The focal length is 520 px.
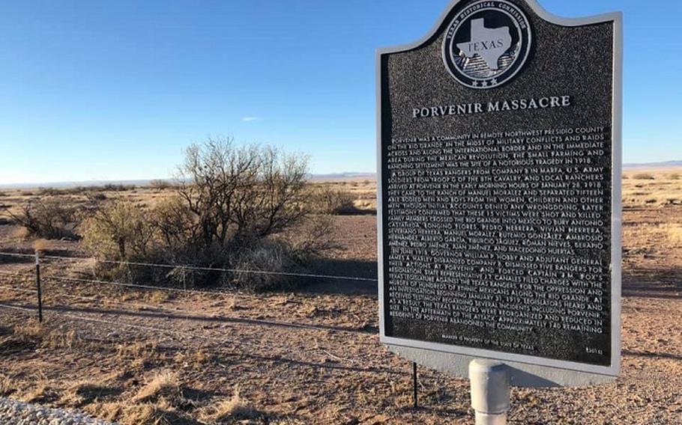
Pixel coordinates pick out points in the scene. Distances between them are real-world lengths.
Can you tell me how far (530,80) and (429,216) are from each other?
1021mm

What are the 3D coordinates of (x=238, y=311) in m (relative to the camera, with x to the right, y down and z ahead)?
(-1.66, 1.61, 8.43)

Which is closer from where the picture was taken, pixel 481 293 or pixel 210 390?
pixel 481 293

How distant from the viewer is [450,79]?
328cm

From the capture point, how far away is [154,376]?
539 centimetres

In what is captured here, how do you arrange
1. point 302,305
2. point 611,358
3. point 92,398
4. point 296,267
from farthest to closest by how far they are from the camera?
point 296,267, point 302,305, point 92,398, point 611,358

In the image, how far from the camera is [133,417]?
423 cm

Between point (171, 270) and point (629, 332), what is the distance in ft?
27.9

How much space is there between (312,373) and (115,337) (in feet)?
10.00

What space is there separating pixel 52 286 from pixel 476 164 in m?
10.0

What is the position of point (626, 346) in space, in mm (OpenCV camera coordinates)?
(3388, 1589, 6188)

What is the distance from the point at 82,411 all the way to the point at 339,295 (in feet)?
17.5

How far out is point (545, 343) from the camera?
9.98 feet

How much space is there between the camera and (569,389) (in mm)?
4965

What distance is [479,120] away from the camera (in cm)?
319

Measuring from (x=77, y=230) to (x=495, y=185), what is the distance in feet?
39.5

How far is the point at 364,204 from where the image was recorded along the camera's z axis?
3216 centimetres

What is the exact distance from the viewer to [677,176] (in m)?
73.2

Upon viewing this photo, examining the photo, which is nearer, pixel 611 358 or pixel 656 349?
pixel 611 358

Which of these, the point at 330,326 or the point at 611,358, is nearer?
the point at 611,358

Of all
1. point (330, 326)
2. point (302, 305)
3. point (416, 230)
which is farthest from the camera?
point (302, 305)

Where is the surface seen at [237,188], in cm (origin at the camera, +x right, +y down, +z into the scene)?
(-230, -54, 1154)

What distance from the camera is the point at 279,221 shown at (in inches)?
473
